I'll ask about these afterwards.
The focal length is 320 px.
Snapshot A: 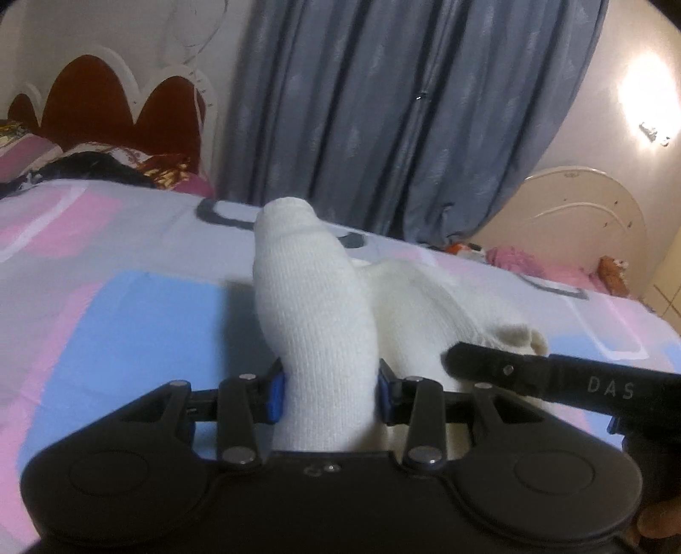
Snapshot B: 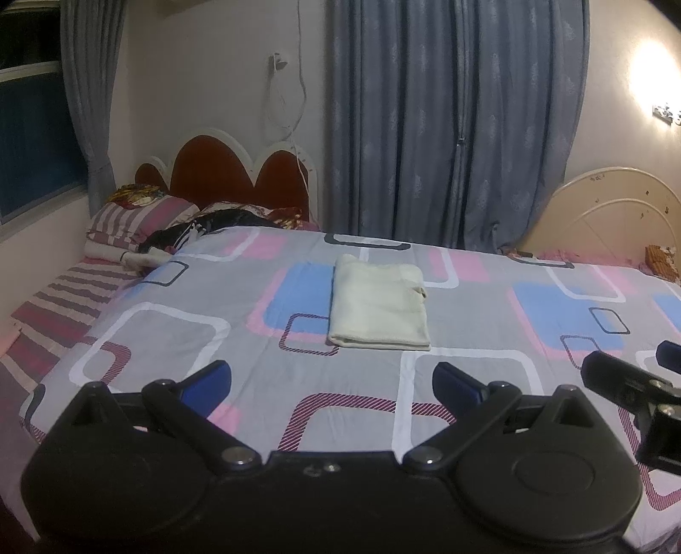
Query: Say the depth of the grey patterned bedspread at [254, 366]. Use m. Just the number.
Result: 0.487
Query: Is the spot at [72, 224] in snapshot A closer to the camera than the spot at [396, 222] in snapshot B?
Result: Yep.
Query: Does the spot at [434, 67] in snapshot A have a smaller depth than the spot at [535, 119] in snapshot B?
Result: Yep.
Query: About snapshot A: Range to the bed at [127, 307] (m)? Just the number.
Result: 0.246
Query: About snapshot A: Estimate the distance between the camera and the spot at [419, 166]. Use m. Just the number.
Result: 1.183
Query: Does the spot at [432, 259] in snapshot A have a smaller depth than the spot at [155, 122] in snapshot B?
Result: Yep.
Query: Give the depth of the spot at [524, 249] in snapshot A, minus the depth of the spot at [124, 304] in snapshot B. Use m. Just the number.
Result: 0.902
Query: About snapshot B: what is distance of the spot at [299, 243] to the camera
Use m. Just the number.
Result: 0.889
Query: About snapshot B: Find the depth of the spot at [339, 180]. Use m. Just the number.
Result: 1.653
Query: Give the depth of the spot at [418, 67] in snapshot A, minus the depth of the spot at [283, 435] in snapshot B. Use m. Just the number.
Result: 0.613
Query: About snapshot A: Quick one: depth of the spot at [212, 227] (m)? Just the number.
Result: 0.385
